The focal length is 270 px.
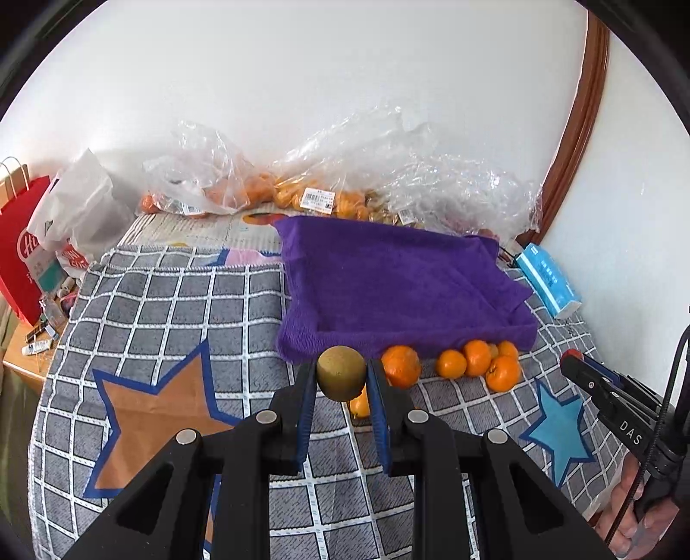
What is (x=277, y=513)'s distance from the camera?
137 millimetres

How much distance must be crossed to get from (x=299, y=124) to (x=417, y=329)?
0.407 meters

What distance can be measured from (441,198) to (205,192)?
38.0 centimetres

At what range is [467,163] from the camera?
0.354m

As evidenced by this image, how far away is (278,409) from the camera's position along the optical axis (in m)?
0.081

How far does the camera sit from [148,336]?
0.211 m

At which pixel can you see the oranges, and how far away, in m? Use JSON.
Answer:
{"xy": [477, 358], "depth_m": 0.249}

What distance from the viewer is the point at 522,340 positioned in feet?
0.969

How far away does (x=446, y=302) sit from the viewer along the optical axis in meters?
0.340

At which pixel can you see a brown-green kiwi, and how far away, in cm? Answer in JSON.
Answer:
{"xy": [341, 373], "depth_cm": 10.5}

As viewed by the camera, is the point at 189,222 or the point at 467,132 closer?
the point at 189,222

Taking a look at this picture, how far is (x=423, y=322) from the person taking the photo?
0.303 metres

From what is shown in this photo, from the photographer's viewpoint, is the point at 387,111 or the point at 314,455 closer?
the point at 314,455

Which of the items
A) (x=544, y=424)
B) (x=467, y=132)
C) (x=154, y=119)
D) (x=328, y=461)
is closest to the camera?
(x=328, y=461)

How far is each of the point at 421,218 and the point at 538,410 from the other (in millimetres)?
358

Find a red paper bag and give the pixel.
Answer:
(22, 246)

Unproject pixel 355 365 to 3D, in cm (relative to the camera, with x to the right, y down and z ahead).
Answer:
(0.7, 2.8, 10.8)

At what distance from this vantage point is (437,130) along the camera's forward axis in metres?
0.440

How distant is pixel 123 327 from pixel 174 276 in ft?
0.295

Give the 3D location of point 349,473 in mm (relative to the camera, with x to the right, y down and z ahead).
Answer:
(7, 132, 170)

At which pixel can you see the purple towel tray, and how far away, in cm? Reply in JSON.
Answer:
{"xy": [401, 280], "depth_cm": 35.0}
